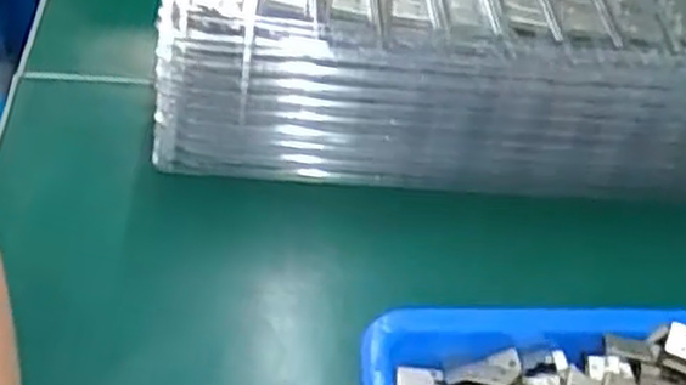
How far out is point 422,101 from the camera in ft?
1.34

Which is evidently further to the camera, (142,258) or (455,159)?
(455,159)

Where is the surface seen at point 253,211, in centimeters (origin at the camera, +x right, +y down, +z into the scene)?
(-4.0, 0.9, 41.9)

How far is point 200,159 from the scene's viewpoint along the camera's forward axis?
425 millimetres

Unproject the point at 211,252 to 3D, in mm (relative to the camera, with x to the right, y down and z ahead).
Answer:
(-57, 26, 400)

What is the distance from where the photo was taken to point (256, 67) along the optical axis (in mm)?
392

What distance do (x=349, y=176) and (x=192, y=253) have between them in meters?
0.08

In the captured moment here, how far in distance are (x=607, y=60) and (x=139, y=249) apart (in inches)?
8.84

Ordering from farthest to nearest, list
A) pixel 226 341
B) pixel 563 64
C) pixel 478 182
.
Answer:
pixel 478 182 → pixel 563 64 → pixel 226 341

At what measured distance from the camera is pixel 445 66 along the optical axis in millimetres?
396

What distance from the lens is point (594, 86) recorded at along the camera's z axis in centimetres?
41.0

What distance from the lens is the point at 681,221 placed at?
17.52 inches

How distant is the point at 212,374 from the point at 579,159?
20.6 centimetres

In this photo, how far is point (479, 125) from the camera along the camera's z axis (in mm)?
424

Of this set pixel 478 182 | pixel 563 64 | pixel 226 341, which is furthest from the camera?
pixel 478 182

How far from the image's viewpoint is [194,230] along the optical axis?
0.41m

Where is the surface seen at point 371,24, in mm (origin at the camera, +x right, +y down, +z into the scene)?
(12, -72, 390)

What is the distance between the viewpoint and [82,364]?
34.9 cm

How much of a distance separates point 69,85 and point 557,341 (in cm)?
27.2

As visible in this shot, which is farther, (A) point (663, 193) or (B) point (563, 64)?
(A) point (663, 193)

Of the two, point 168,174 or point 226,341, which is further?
point 168,174

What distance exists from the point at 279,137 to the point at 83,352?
0.13 meters
